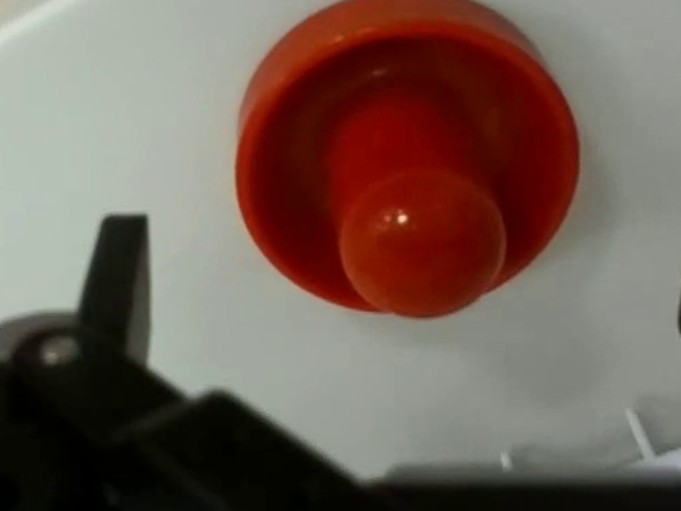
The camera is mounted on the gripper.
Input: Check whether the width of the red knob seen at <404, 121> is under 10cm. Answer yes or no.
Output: yes
